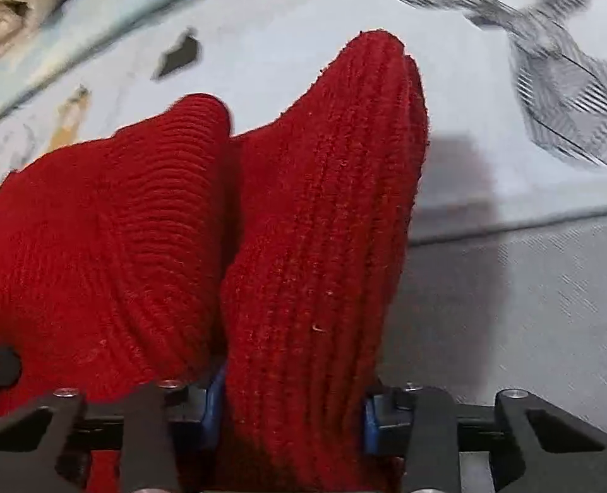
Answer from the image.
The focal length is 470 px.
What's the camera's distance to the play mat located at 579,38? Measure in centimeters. The play mat located at 579,38 sits about 21.1 cm away.
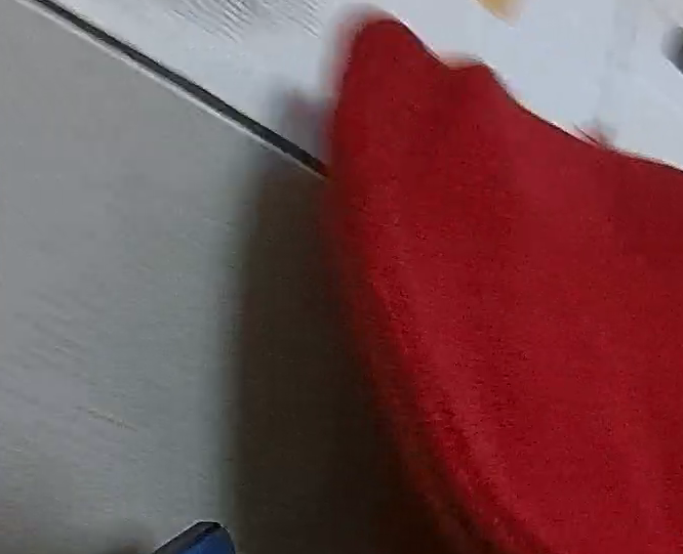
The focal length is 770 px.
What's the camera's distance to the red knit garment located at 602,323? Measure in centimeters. The red knit garment located at 602,323 sits about 27.1 cm away.
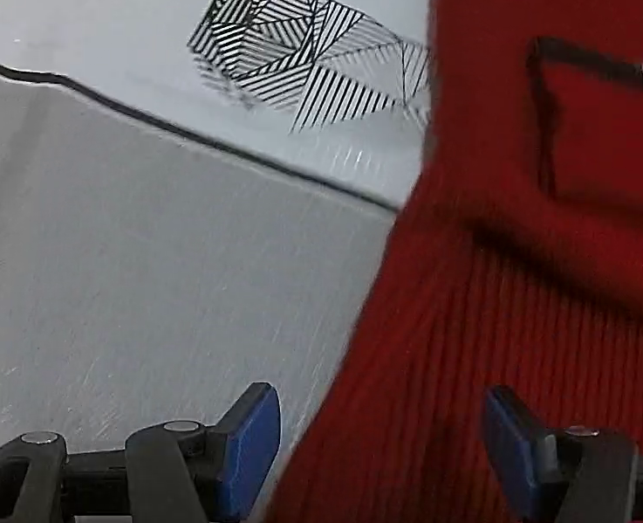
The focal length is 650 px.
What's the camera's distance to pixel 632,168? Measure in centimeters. Pixel 632,168 sits about 23.3 cm away.
